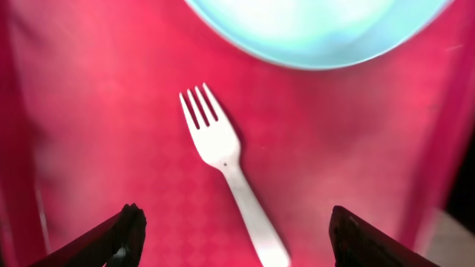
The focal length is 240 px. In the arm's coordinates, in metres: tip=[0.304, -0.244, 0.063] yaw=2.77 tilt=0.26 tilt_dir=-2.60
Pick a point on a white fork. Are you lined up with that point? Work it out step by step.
White fork: pixel (219, 144)
Where the gripper would land: (219, 159)
Offset right in the image ≈ 0.000 m
Offset up in the image ≈ 0.011 m
Image right, in the arm's axes = (cos(yaw), sin(yaw)) = (cos(2.77), sin(2.77)) = (-0.932, 0.363)
Image up, in the arm's axes = (-sin(yaw), cos(yaw)) = (-0.363, -0.932)
Move = offset right * image right + offset up * image up = 0.000 * (-0.932, 0.363) + 0.011 * (-0.363, -0.932) = (-0.004, -0.010) m
Target = tip + move = (0.304, -0.244) + (-0.004, -0.010) = (0.300, -0.254) m
Distance to move = sqrt((-0.004)^2 + (-0.010)^2) = 0.011 m
Lined up (within 0.02 m)? 0.011 < 0.02, so yes
